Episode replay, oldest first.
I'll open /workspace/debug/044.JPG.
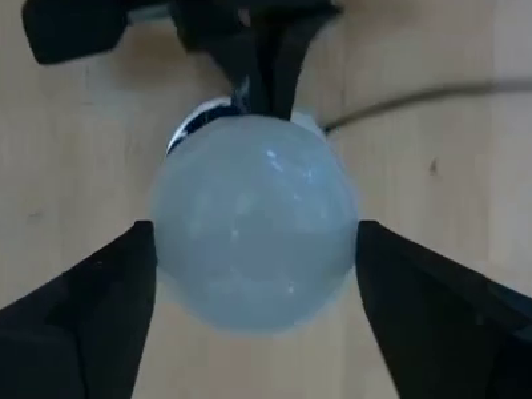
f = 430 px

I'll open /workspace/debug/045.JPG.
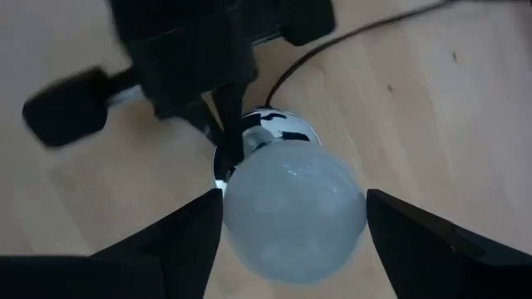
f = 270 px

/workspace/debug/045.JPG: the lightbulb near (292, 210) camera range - 11 cm
